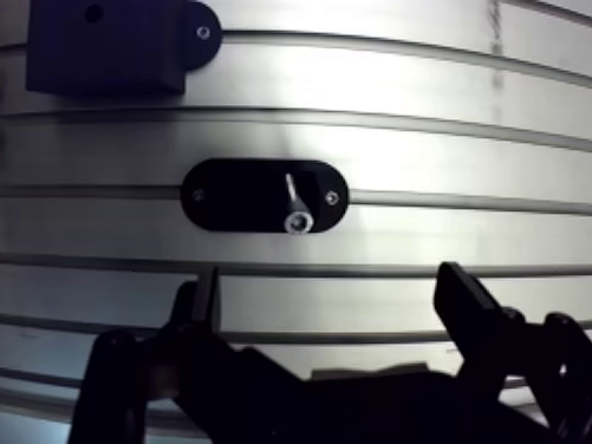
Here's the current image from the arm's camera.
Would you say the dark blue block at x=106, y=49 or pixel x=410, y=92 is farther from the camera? Pixel x=410, y=92.
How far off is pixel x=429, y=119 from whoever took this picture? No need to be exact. 0.29 meters.
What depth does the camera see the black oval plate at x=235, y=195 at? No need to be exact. 0.27 meters.
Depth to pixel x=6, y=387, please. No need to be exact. 0.30 meters.
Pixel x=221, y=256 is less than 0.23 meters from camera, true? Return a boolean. False
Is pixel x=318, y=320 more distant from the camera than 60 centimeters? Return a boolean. False
